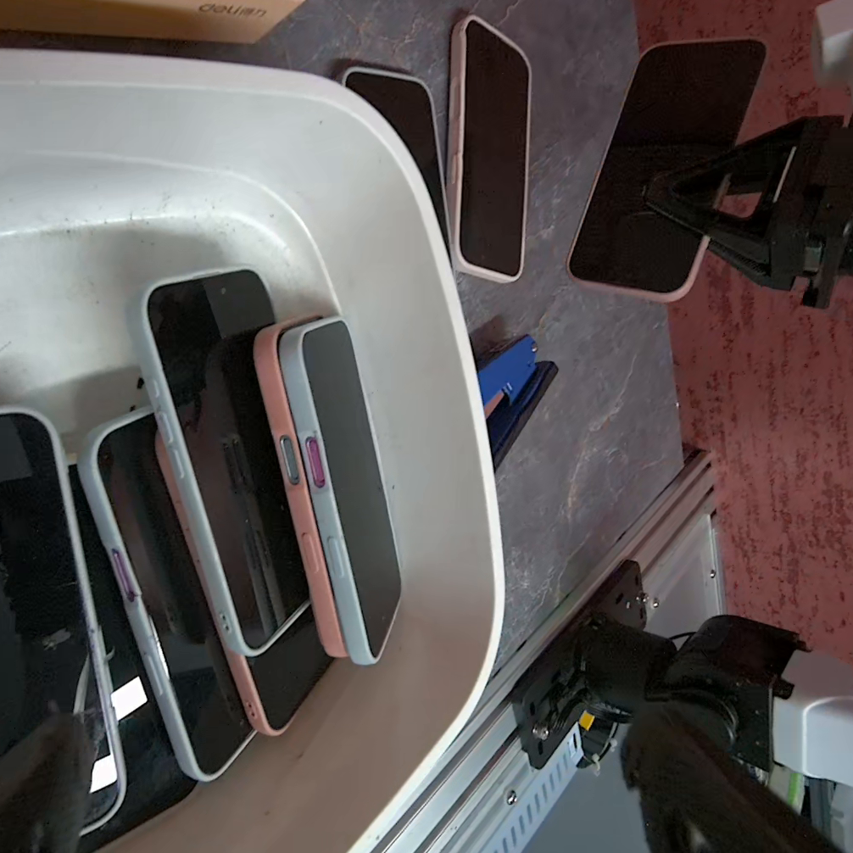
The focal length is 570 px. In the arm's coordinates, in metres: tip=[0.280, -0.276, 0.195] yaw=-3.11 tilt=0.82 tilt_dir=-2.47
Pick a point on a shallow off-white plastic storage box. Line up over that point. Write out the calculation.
Shallow off-white plastic storage box: pixel (435, 282)
Going straight down, the gripper lands at: (88, 552)
Gap right in the picture ~ 0.135 m
Gap up in the picture ~ 0.105 m
Picture right, in the arm's axes = (cos(yaw), sin(yaw)) = (cos(-3.11), sin(-3.11)) = (-1.000, -0.032)
Picture up, in the arm's axes = (-sin(yaw), cos(yaw)) = (0.032, -1.000)
Move = gap right * picture right + gap up * picture up = 0.135 * (-1.000, -0.032) + 0.105 * (0.032, -1.000) = (-0.132, -0.109) m
Goal = tip + move = (0.280, -0.276) + (-0.132, -0.109) = (0.148, -0.385) m
Length of the move = sqrt((-0.132)**2 + (-0.109)**2) = 0.171 m
Already lined up (within 0.02 m)? 0.171 >= 0.02, so no
